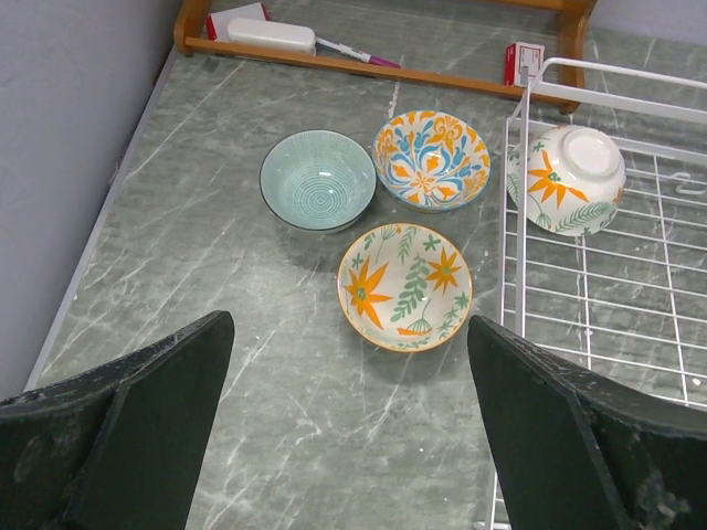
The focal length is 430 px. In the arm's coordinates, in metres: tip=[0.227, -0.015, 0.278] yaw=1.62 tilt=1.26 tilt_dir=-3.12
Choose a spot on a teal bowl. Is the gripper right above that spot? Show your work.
Teal bowl: at (317, 176)
Spot straight below the gripper: (335, 398)
Error right in the image: about -0.023 m
Error up in the image: about 0.216 m
Image right, in the arm's axes = (cos(yaw), sin(yaw)) = (cos(1.62), sin(1.62)) = (-0.049, 0.999)
Image up, in the arm's axes = (-sin(yaw), cos(yaw)) = (-0.999, -0.049)
Move = error right * image right + error up * image up = -0.023 * (-0.049, 0.999) + 0.216 * (-0.999, -0.049) = (-0.215, -0.034) m
Target = tip + move = (0.227, -0.015) + (-0.215, -0.034) = (0.012, -0.049) m
Distance to move = sqrt((-0.215)^2 + (-0.034)^2) = 0.218 m
Lined up (within 0.02 m)? 0.218 >= 0.02, so no
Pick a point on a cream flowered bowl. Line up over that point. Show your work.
Cream flowered bowl: at (403, 281)
Spot straight below the gripper: (335, 398)
Error right in the image: about 0.066 m
Error up in the image: about 0.113 m
Image right, in the arm's axes = (cos(yaw), sin(yaw)) = (cos(1.62), sin(1.62)) = (-0.049, 0.999)
Image up, in the arm's axes = (-sin(yaw), cos(yaw)) = (-0.999, -0.049)
Move = error right * image right + error up * image up = 0.066 * (-0.049, 0.999) + 0.113 * (-0.999, -0.049) = (-0.116, 0.060) m
Target = tip + move = (0.227, -0.015) + (-0.116, 0.060) = (0.111, 0.045) m
Distance to move = sqrt((-0.116)^2 + 0.060^2) = 0.131 m
Lined up before moving (within 0.02 m)? 0.131 >= 0.02, so no
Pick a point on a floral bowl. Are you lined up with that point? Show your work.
Floral bowl: at (431, 159)
Spot straight below the gripper: (335, 398)
Error right in the image: about 0.103 m
Error up in the image: about 0.257 m
Image right, in the arm's axes = (cos(yaw), sin(yaw)) = (cos(1.62), sin(1.62)) = (-0.049, 0.999)
Image up, in the arm's axes = (-sin(yaw), cos(yaw)) = (-0.999, -0.049)
Move = error right * image right + error up * image up = 0.103 * (-0.049, 0.999) + 0.257 * (-0.999, -0.049) = (-0.262, 0.090) m
Target = tip + move = (0.227, -0.015) + (-0.262, 0.090) = (-0.035, 0.075) m
Distance to move = sqrt((-0.262)^2 + 0.090^2) = 0.277 m
Lined up (within 0.02 m)? 0.277 >= 0.02, so no
